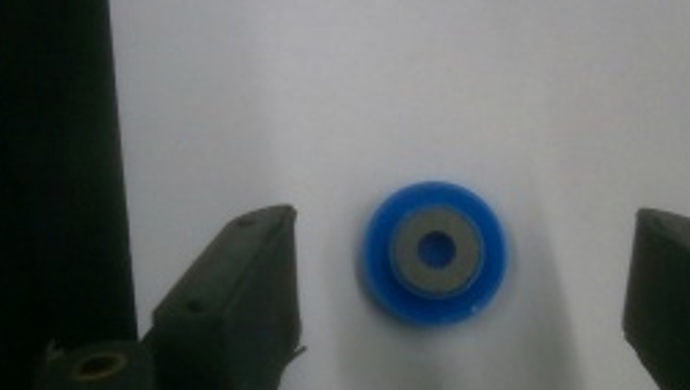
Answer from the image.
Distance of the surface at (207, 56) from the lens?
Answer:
14 centimeters
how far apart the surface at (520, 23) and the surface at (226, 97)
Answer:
7 centimeters
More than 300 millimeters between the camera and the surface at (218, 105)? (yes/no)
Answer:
no
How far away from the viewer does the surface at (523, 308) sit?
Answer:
12 centimeters
